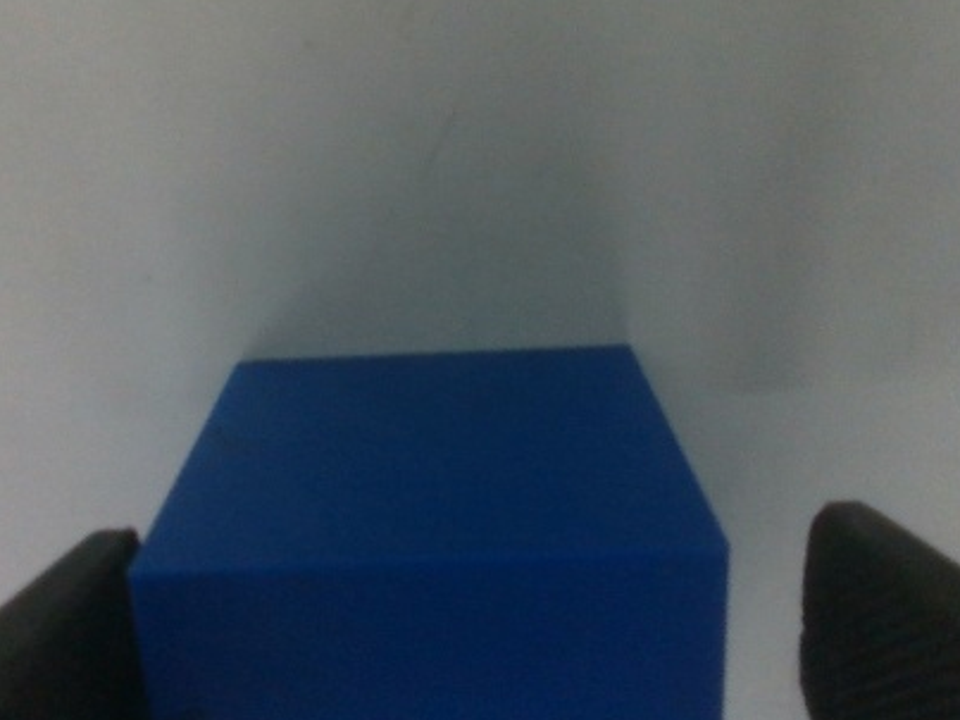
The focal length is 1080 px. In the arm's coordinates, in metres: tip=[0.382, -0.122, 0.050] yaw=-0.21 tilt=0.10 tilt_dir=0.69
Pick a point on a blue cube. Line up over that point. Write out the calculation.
Blue cube: pixel (429, 573)
Where the gripper would land: (488, 608)
Error right in the picture ≈ -0.007 m
Error up in the picture ≈ 0.013 m
Picture right, in the arm's axes = (cos(yaw), sin(yaw)) = (cos(-0.21), sin(-0.21)) = (0.978, -0.208)
Picture up, in the arm's axes = (-sin(yaw), cos(yaw)) = (0.208, 0.978)
Move = error right × picture right + error up × picture up = -0.007 × (0.978, -0.208) + 0.013 × (0.208, 0.978) = (-0.004, 0.014) m
New position = tip + move = (0.382, -0.122) + (-0.004, 0.014) = (0.378, -0.108) m
Distance to move = √((-0.004)² + 0.014²) = 0.015 m
Lined up already (within 0.02 m)? 0.015 < 0.02, so yes
